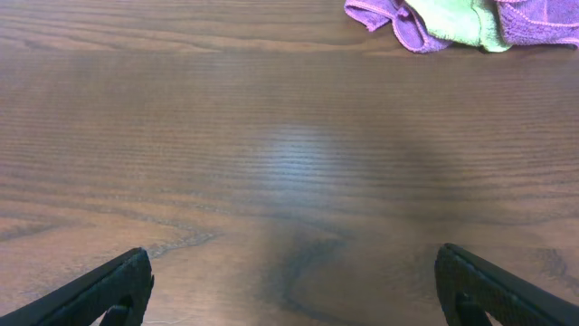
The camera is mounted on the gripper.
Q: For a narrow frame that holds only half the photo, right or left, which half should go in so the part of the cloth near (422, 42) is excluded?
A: left
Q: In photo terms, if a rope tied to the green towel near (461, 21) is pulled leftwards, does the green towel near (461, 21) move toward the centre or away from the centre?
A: toward the centre
